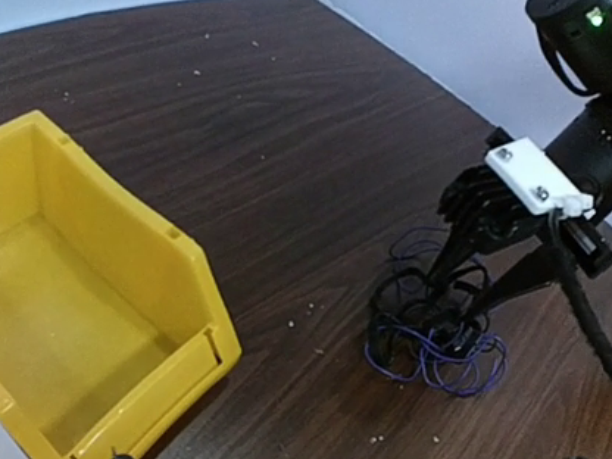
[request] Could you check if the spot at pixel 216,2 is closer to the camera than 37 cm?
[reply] no
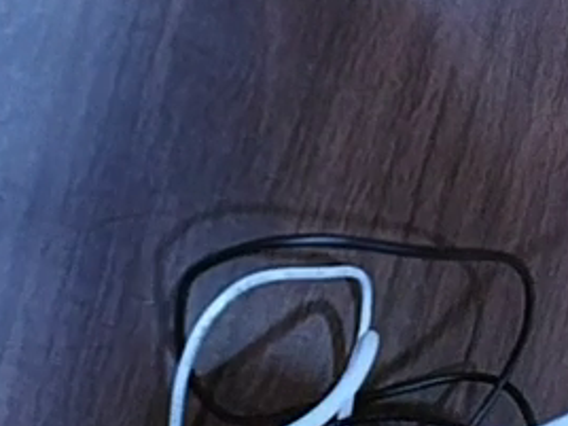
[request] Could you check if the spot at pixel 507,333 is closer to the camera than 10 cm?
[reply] no
